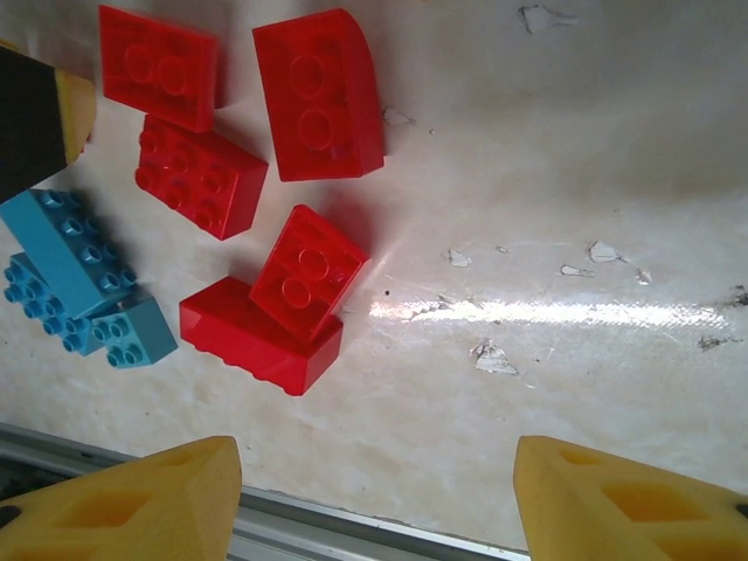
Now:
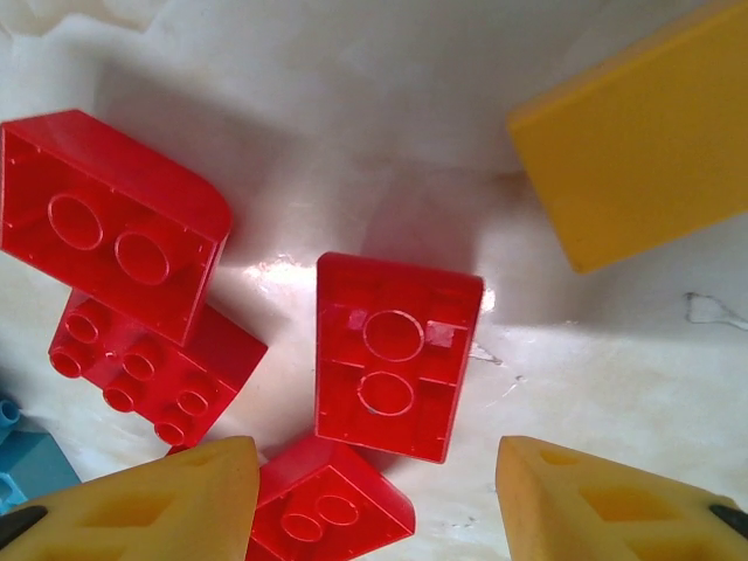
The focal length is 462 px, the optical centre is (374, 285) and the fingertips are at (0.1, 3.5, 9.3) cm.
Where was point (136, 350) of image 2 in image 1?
[176, 151]
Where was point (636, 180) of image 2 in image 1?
out of view
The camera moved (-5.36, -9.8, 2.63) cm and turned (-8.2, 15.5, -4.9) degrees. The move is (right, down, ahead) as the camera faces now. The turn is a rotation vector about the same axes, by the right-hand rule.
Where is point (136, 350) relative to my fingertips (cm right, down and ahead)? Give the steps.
In image 1: (176, 151)
Lens distortion: small
Corrected for the turn = (176, 151) rotated by (8.2, -15.5, 4.9) degrees = (3, 16)
Shift in y = 16 − 350 = -334 px
Pixels from centre = 16 − 285 = -269 px
Depth = (focal length × move down − pixels from centre × move ahead) / shift = (462 × (-9.8) − (-269) × 2.63) / (-334) = (-4527.6 − (-707.47)) / (-334) = -3820.13 / (-334) = 11.4 cm
Right of the camera = (x − centre x) × depth / focal length = (136 − 374) × 11.4 / 462 = -5.9 cm
Down from the camera = (y − centre y) × depth / focal length = (350 − 285) × 11.4 / 462 = 1.6 cm
Offset = (right, down, depth) − fingertips = (-5.9, 1.6, 11.4) − (0.1, 3.5, 9.3) = (-6.0, -1.9, 2.1) cm
Between the fingers? no
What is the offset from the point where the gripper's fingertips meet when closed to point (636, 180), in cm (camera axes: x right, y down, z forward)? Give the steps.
In image 1: out of view, so can't triangulate
Estimated depth ≈ 7.7 cm
Right of the camera = (x − centre x) × depth / focal length = (636 − 374) × 7.7 / 462 = 4.4 cm
Down from the camera = (y − centre y) × depth / focal length = (180 − 285) × 7.7 / 462 = -1.8 cm
Offset = (right, down, depth) − fingertips = (4.4, -1.8, 7.7) − (0.1, 3.5, 9.3) = (4.3, -5.3, -1.6) cm
Between the fingers? no
